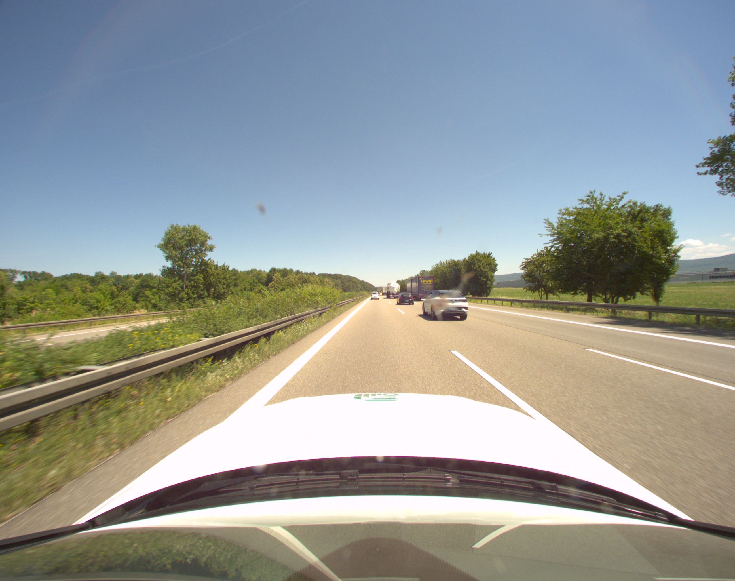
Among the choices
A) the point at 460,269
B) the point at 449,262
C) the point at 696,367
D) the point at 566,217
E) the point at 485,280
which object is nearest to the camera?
the point at 696,367

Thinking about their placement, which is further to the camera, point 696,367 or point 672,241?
point 672,241

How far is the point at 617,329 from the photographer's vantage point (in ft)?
34.3

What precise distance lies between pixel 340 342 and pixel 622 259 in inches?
923

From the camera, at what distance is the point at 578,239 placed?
24472mm

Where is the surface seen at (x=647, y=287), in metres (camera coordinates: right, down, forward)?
(19.67, -0.12, 19.70)

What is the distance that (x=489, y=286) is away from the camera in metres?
49.6

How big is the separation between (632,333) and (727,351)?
2.80 meters

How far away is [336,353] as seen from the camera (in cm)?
696

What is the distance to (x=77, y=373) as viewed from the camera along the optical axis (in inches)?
128

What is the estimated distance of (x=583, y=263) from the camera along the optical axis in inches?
898

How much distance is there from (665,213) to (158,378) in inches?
1191

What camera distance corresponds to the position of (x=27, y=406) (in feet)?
8.08

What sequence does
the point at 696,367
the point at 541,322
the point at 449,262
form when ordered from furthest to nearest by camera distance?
the point at 449,262, the point at 541,322, the point at 696,367

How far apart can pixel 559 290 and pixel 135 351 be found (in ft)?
102

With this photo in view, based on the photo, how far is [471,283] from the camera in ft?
166

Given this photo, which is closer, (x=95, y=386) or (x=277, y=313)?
(x=95, y=386)

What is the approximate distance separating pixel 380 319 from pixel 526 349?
29.1 feet

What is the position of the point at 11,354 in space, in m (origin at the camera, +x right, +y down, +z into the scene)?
(-3.69, 0.66, 2.81)

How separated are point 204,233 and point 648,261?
46602 mm

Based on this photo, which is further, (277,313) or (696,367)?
(277,313)

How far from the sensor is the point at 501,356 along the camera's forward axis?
6382 mm

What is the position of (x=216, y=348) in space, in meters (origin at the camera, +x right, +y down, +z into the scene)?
(-3.03, 1.13, 5.34)
